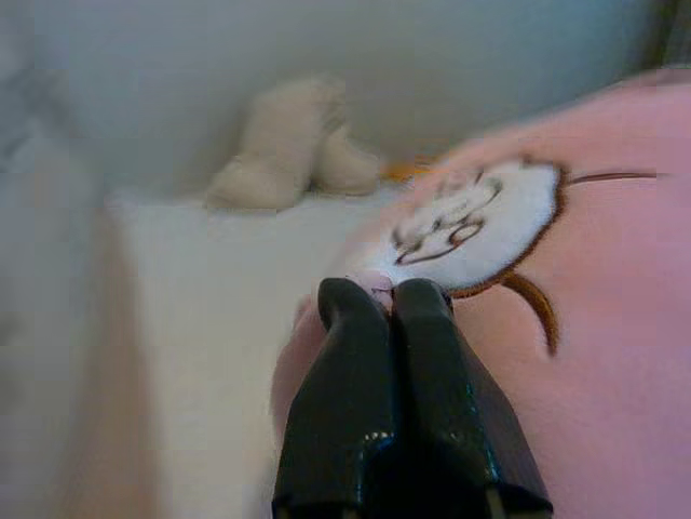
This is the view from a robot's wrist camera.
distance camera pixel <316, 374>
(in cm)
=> roughly 6.8 cm
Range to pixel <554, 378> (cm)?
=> roughly 8.2 cm
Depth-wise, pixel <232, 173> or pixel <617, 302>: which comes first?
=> pixel <617, 302>
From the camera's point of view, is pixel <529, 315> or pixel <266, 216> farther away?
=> pixel <266, 216>
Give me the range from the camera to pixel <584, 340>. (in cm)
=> roughly 8.7 cm
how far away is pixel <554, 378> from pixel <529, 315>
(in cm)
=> roughly 1.7 cm
